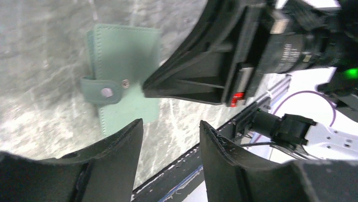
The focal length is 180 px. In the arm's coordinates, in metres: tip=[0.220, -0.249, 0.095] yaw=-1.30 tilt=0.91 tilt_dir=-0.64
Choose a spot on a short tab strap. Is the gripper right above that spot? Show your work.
Short tab strap: at (98, 91)
Spot straight below the gripper: (133, 104)
Error right in the picture ≈ -0.035 m
Error up in the picture ≈ 0.024 m
Picture right, in the arm's axes = (cos(yaw), sin(yaw)) = (cos(-1.30), sin(-1.30)) = (0.267, -0.964)
Picture up, in the arm's axes = (-sin(yaw), cos(yaw)) = (0.964, 0.267)
Move = error right * picture right + error up * picture up = -0.035 * (0.267, -0.964) + 0.024 * (0.964, 0.267) = (0.014, 0.040) m
Goal = tip + move = (0.220, -0.249) + (0.014, 0.040) = (0.234, -0.209) m
Length of the move = sqrt(0.014^2 + 0.040^2) = 0.042 m
Lined up (within 0.02 m)? 0.042 >= 0.02, so no
